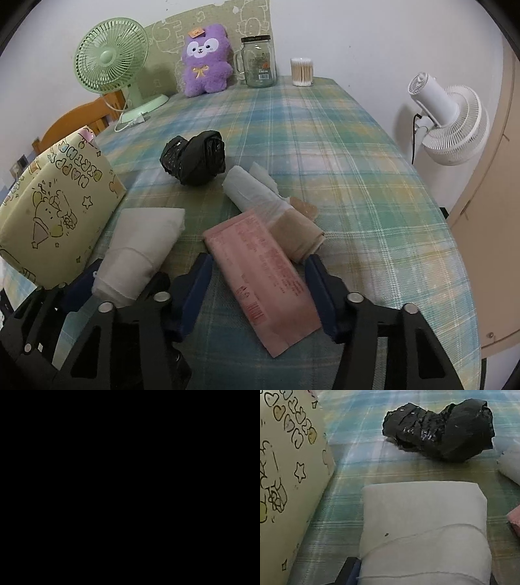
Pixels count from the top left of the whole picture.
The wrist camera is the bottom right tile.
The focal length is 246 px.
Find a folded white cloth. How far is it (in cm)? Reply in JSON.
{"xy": [423, 540], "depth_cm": 9.7}
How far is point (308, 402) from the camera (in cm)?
14.4
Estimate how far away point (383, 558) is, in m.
0.097
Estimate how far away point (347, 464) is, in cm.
20.8
